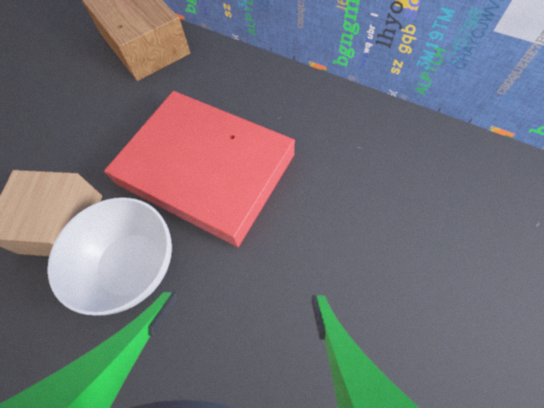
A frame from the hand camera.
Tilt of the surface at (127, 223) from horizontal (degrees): 52°
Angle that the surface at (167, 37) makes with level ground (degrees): 90°
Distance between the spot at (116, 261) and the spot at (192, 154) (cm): 10.2 centimetres
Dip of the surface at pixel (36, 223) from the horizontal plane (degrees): 0°
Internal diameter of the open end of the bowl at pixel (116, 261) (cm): 7.9 centimetres
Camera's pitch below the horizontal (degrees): 64°
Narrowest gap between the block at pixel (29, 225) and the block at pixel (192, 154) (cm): 1.5 centimetres
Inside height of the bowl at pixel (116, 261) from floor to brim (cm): 3.0 centimetres
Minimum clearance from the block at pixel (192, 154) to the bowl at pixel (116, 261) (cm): 1.2 centimetres
